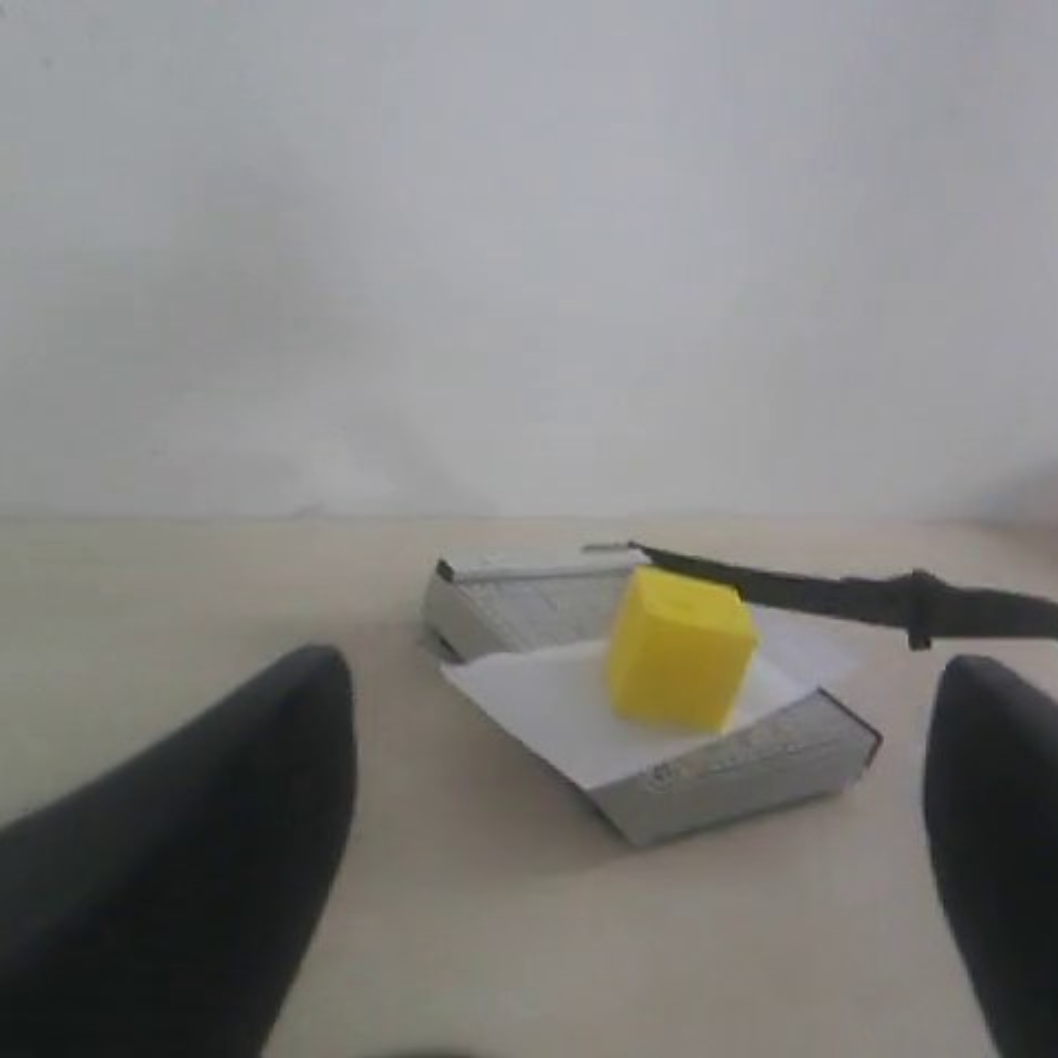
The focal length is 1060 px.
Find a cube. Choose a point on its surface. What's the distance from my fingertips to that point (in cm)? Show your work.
Where the fingertips would meet: pixel (645, 729), depth ≈ 12.1 cm
Cube: pixel (686, 633), depth ≈ 54.2 cm
Forward = object depth − fingertip depth = 54.2 − 12.1 = 42.1 cm
Right of the fingertips ≈ 2.0 cm
Down from the fingertips ≈ 4.9 cm
Distance = √(forward² + right² + down²) = √(42.1² + 2.0² + 4.9²) = 42.4 cm
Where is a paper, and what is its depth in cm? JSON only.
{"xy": [547, 695], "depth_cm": 54.9}
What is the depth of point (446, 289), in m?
0.72
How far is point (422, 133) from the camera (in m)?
0.66
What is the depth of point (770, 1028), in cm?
44.1
